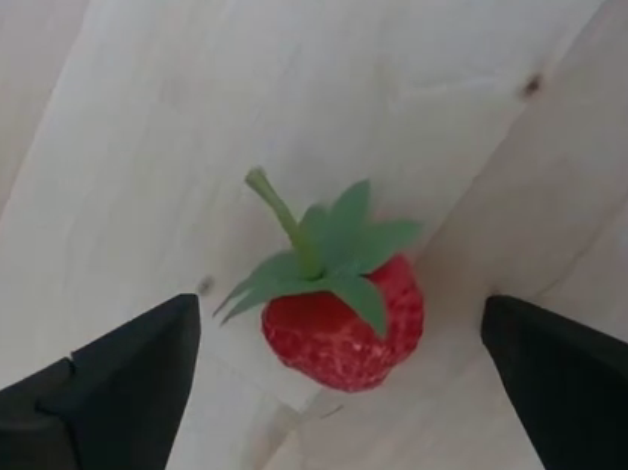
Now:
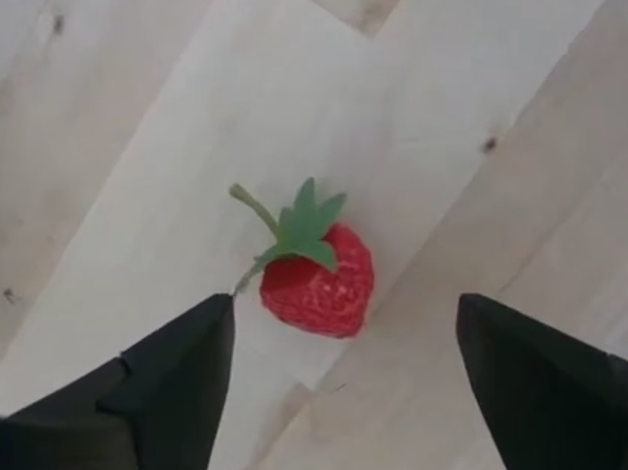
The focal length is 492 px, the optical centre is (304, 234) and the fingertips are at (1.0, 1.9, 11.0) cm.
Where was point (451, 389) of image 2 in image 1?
[481, 407]
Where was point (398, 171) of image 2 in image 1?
[404, 130]
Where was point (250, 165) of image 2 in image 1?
[206, 131]
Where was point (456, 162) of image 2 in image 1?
[485, 112]
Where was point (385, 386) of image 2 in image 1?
[394, 407]
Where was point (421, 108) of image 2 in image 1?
[432, 37]
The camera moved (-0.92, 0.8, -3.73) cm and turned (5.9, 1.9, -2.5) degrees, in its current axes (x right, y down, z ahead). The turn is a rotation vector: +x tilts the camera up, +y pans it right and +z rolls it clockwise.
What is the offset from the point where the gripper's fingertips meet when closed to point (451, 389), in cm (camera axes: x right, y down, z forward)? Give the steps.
Match in image 1: (481, 407)
Lens distortion: small
Corrected for the turn = (481, 407) rotated by (-5.9, -1.9, 2.5) degrees = (461, 472)
Disparity in y = 472 − 389 = 83 px
Pixels from centre = 472 − 234 = 238 px
Depth = (focal length × move down − pixels from centre × move ahead) / disparity = (492 × 0.8 − 238 × (-3.73)) / 83 = (393.6 − (-887.74)) / 83 = 1281.34 / 83 = 15.4 cm
Right of the camera = (x − centre x) × depth / focal length = (451 − 304) × 15.4 / 492 = 4.6 cm
Down from the camera = (y − centre y) × depth / focal length = (389 − 234) × 15.4 / 492 = 4.9 cm
Offset = (right, down, depth) − fingertips = (4.6, 4.9, 15.4) − (1.0, 1.9, 11.0) = (3.6, 3.0, 4.4) cm
Would the fingertips close on that exact spot? no
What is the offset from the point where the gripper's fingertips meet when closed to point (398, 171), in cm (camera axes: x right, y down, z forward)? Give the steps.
Match in image 1: (404, 130)
Lens distortion: small
Corrected for the turn = (404, 130) rotated by (-5.9, -1.9, 2.5) degrees = (389, 186)
Disparity in y = 186 − 171 = 15 px
Pixels from centre = 186 − 234 = -48 px
Depth = (focal length × move down − pixels from centre × move ahead) / disparity = (492 × 0.8 − (-48) × (-3.73)) / 15 = (393.6 − 179.04) / 15 = 214.56 / 15 = 14.3 cm
Right of the camera = (x − centre x) × depth / focal length = (398 − 304) × 14.3 / 492 = 2.7 cm
Down from the camera = (y − centre y) × depth / focal length = (171 − 234) × 14.3 / 492 = -1.8 cm
Offset = (right, down, depth) − fingertips = (2.7, -1.8, 14.3) − (1.0, 1.9, 11.0) = (1.7, -3.7, 3.3) cm
Would the fingertips close on that exact spot? no
